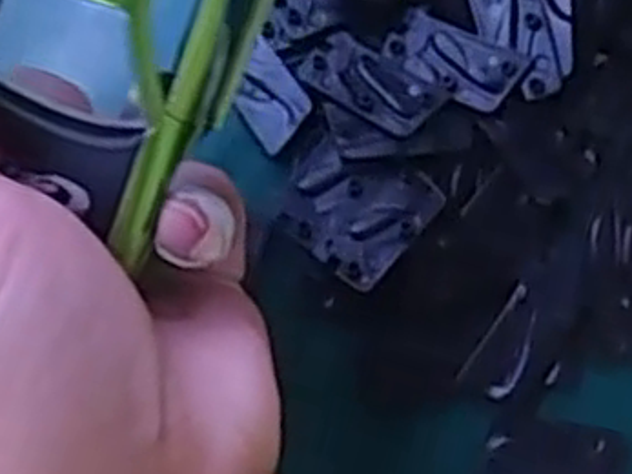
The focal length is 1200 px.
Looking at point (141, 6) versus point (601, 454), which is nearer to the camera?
point (141, 6)

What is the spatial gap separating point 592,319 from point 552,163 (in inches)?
1.52

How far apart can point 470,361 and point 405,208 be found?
40 mm

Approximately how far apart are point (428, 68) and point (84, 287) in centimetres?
13.0

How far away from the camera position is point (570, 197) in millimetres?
287

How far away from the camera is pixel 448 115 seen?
29.0 cm

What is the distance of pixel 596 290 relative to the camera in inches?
11.30

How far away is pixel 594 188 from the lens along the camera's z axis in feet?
0.94

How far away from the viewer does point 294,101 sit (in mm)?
293

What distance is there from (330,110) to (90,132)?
101mm

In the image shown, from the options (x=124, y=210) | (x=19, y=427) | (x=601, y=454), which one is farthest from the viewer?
(x=601, y=454)

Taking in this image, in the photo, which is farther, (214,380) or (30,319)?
(214,380)

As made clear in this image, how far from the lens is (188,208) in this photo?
0.675 ft

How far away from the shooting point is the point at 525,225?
0.29 meters

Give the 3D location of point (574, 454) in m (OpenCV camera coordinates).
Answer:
(0.061, 0.051, 0.283)

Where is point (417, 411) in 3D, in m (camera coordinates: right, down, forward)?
(0.024, 0.041, 0.286)

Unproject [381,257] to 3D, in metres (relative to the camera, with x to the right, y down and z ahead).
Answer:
(0.015, 0.005, 0.282)

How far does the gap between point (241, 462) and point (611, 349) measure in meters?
0.12

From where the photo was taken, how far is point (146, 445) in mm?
194

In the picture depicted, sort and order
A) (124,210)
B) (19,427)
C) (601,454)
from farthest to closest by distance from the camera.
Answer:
(601,454), (124,210), (19,427)

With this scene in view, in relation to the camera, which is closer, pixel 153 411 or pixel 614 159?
pixel 153 411

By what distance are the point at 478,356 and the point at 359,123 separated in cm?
6.3

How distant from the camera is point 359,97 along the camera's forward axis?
292mm
